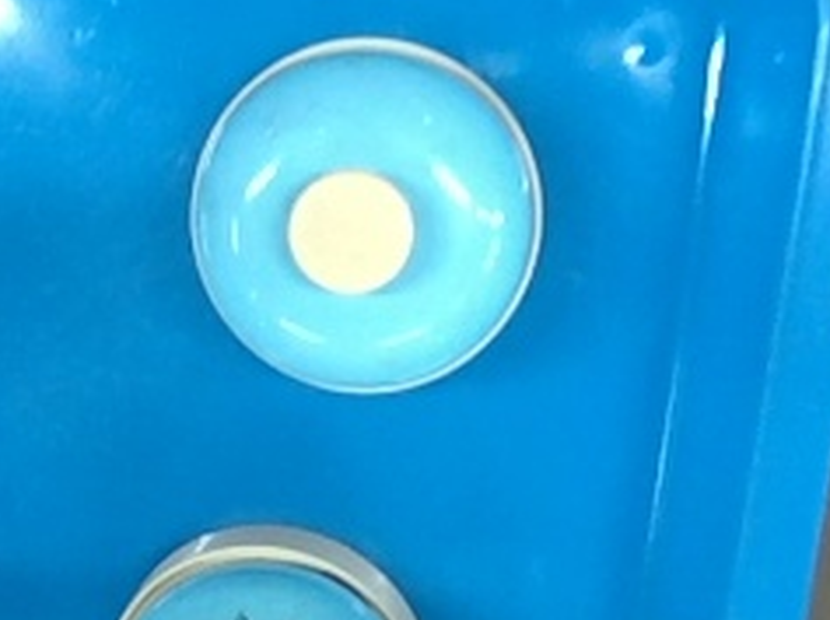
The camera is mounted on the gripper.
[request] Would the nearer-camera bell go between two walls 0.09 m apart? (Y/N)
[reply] Y
